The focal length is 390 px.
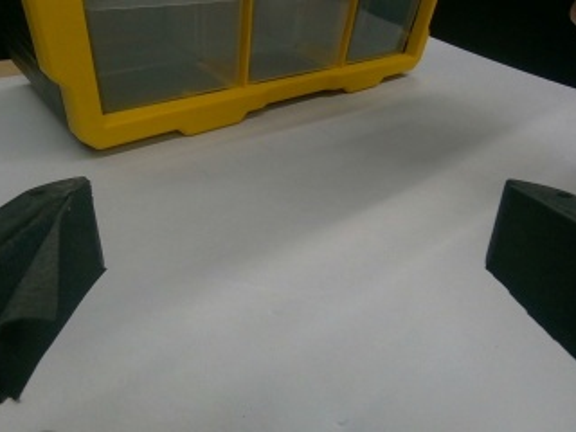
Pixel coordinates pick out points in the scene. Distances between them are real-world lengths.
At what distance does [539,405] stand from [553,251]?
0.129 meters

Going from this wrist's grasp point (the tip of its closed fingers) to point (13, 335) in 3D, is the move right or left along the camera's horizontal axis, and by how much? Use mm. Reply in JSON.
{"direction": "left", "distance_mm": 44}

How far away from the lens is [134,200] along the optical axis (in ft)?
0.767

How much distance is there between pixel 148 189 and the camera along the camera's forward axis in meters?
0.244

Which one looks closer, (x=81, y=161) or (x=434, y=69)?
(x=81, y=161)

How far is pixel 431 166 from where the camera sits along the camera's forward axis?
0.318 m

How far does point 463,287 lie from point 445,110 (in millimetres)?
255

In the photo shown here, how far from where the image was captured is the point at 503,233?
9.0 centimetres

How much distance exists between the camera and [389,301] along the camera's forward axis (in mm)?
202

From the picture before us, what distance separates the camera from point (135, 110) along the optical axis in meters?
0.268

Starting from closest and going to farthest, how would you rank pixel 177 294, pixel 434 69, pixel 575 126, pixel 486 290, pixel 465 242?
pixel 177 294
pixel 486 290
pixel 465 242
pixel 575 126
pixel 434 69

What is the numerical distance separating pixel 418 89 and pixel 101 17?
34.8cm

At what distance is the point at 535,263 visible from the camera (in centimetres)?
8.2

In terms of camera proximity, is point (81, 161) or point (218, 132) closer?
point (81, 161)

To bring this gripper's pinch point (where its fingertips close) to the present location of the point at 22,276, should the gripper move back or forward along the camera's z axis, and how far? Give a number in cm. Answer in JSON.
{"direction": "back", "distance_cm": 4.6}

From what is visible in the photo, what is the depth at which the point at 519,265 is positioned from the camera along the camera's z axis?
0.086 meters

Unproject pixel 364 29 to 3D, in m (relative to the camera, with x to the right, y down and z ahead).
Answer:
(0.076, -0.186, 0.391)

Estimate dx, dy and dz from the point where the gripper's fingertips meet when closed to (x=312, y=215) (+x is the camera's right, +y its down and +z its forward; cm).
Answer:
(1.4, 0.4, 14.1)

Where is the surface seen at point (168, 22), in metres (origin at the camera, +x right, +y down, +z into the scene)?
(-0.078, -0.125, 0.250)

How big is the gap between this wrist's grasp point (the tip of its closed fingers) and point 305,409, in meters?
0.092

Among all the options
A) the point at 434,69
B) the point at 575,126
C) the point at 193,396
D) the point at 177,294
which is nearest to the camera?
the point at 193,396

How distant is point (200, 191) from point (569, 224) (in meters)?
0.208

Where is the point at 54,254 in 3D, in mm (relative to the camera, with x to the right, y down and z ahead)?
(-43, 7, 70)

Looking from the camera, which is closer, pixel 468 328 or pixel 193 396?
pixel 193 396

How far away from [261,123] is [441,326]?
21.7 cm

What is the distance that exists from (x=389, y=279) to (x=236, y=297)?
0.084 metres

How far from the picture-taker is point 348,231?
0.790 ft
